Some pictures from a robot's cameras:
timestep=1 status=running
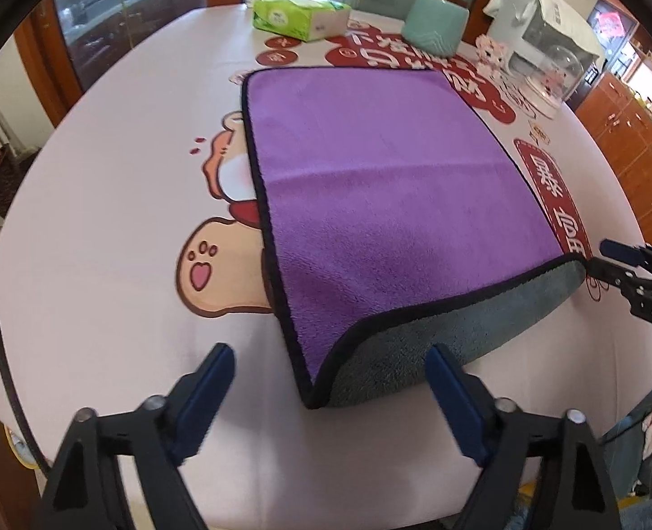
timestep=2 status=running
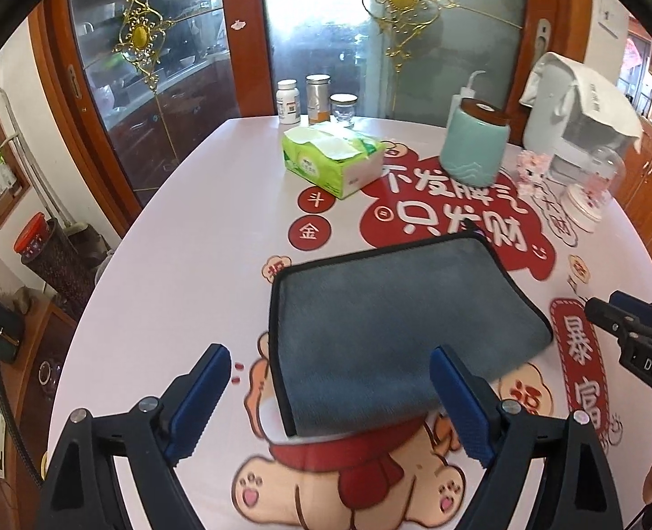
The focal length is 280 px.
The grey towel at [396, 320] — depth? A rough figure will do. It's roughly 27 centimetres from the lens.
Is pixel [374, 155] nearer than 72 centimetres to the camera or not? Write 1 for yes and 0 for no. 1
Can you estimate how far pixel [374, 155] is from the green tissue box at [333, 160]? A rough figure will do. Roughly 7 centimetres in a straight line.
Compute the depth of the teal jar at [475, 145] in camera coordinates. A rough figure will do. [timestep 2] I'd estimate 37 centimetres.
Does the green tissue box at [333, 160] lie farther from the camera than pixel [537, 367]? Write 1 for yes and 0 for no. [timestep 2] 1
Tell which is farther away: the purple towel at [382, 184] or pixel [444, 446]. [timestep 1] It would be the purple towel at [382, 184].
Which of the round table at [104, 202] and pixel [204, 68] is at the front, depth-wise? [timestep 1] The round table at [104, 202], I think.
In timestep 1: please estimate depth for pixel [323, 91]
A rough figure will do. I'd estimate 25 centimetres.
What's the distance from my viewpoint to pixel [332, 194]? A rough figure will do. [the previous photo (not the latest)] Around 20 centimetres.
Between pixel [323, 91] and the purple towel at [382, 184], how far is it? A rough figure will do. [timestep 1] Just about 14 centimetres.
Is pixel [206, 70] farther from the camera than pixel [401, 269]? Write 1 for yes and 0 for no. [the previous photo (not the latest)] 1
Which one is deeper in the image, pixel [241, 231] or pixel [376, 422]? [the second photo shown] pixel [241, 231]
